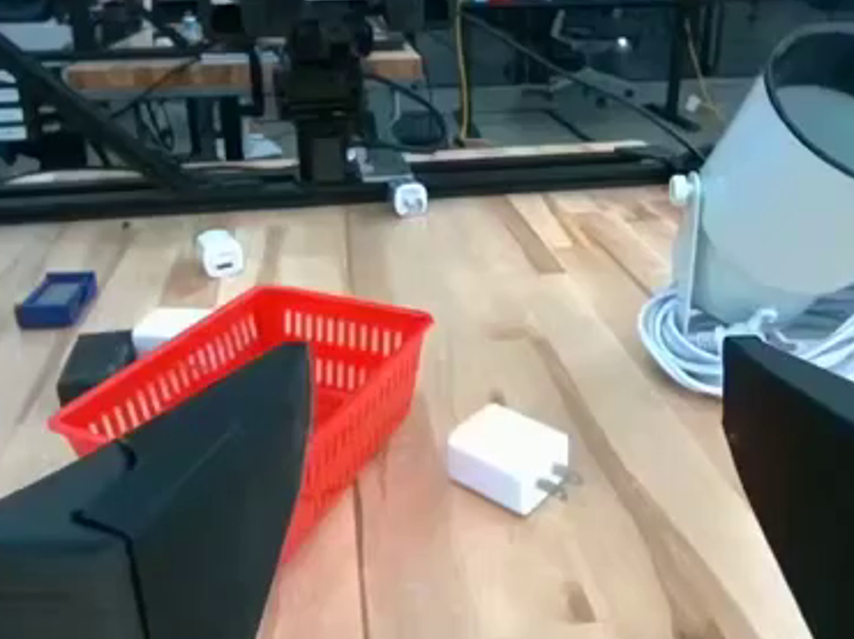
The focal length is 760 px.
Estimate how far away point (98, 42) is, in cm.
181.8
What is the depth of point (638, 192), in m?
0.770
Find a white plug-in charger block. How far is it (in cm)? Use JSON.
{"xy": [504, 450], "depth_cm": 34.0}
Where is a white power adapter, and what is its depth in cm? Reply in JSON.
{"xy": [222, 259], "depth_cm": 58.5}
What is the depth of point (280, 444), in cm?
9.1
